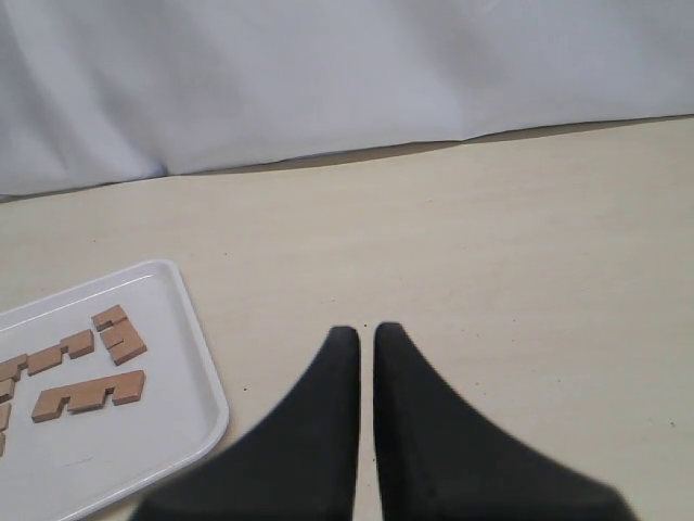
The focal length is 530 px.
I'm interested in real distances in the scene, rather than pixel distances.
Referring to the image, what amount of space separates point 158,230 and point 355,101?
277 mm

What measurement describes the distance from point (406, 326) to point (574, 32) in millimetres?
412

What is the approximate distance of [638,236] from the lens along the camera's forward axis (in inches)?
18.43

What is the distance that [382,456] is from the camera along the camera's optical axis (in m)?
0.101

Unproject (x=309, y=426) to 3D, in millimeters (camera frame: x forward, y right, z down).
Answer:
(75, -5, 26)

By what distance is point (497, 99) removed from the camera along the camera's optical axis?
2.134ft

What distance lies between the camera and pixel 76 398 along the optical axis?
39.5 cm

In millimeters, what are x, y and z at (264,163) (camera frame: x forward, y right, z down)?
(710, -109, -101)

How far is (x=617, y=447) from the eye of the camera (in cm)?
30.5

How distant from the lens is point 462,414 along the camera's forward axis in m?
0.078

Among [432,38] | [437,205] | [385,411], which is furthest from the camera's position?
[432,38]

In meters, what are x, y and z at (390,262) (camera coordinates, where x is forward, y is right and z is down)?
(0.490, 0.041, 0.021)

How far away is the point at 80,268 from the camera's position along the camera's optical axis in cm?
56.3

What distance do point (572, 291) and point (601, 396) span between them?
0.340ft

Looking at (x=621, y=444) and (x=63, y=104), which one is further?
(x=63, y=104)

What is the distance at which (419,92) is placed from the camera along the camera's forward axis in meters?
0.649

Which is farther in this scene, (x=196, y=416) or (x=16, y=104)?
(x=16, y=104)

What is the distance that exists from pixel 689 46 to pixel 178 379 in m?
0.638

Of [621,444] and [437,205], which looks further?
[437,205]

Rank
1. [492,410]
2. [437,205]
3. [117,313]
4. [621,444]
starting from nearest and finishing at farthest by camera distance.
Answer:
[621,444]
[492,410]
[117,313]
[437,205]

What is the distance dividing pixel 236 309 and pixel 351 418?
0.395 m

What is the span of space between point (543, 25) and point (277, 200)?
14.14 inches

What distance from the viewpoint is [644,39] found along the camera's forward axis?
0.606 m
